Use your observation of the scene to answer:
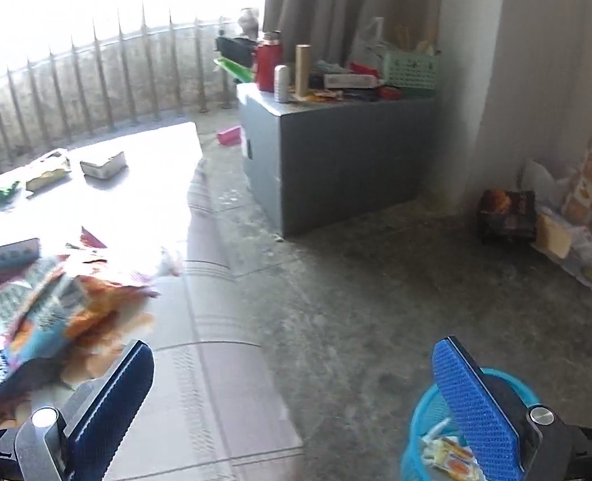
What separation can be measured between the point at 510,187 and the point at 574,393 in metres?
0.886

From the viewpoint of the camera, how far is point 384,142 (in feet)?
3.336

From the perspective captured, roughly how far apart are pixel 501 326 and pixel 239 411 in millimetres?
846

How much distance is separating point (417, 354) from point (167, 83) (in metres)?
1.960

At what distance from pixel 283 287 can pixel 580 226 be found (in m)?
1.123

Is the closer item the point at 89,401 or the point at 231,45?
the point at 89,401

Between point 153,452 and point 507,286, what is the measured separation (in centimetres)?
104.0

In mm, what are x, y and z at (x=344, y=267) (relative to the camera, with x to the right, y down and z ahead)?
(139, 78, 980)

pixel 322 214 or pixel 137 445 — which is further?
pixel 322 214

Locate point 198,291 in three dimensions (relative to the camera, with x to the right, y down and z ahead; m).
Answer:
(-0.084, 0.044, 0.288)

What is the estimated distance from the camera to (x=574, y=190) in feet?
3.269

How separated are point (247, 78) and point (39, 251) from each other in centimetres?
118.5

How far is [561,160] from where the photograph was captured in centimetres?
117.9

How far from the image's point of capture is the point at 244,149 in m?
1.184

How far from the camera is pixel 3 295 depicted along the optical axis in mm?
270

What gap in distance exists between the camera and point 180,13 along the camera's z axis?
1.613 metres

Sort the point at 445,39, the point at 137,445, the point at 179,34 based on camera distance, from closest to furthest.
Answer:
the point at 137,445 → the point at 445,39 → the point at 179,34

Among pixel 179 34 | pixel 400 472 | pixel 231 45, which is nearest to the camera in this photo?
pixel 400 472

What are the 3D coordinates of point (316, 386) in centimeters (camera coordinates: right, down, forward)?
(4.5, 31.3, 70.2)

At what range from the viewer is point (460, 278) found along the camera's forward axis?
942mm

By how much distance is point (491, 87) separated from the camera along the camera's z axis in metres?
0.905

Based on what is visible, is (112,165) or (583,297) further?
(583,297)

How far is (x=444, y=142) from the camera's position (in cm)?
115.1
